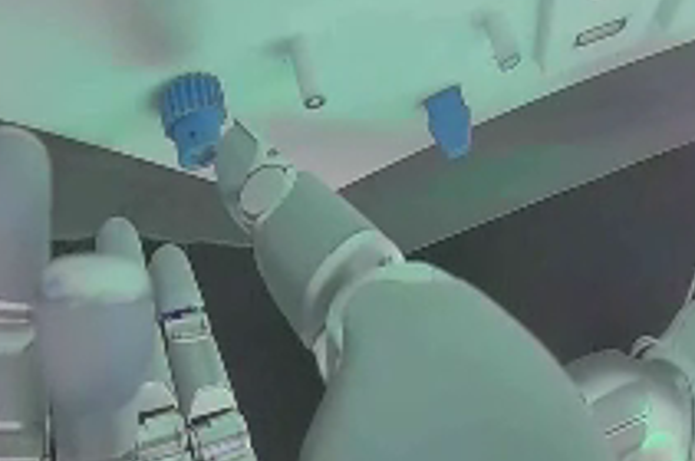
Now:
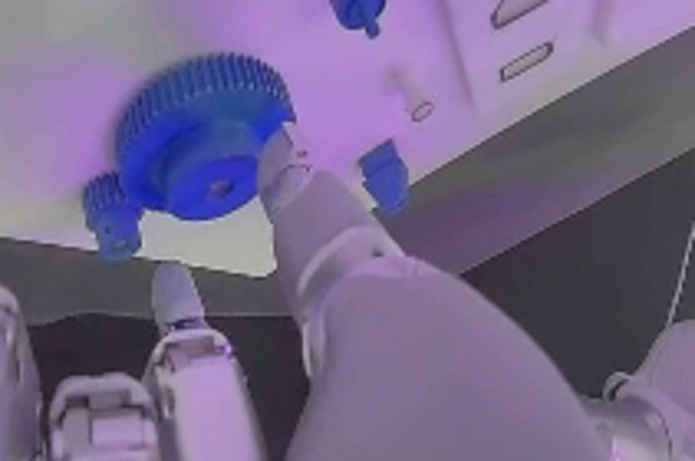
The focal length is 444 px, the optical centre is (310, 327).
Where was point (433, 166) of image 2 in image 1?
[493, 114]
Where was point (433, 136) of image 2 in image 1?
[500, 87]
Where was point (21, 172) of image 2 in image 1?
[103, 61]
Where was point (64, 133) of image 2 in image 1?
[162, 22]
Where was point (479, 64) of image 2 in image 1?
[563, 27]
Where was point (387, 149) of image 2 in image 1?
[452, 94]
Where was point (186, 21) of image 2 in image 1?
out of view
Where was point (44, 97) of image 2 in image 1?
out of view
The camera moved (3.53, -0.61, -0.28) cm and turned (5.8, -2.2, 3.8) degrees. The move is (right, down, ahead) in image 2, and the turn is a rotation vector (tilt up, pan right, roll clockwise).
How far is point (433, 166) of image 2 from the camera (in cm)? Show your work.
Same point in image 1: (493, 114)
Lens distortion: too large to triangulate
Depth ~ 25.3 cm
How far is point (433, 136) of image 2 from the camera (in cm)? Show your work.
Same point in image 1: (500, 87)
Lens distortion: too large to triangulate
Depth ~ 21.6 cm
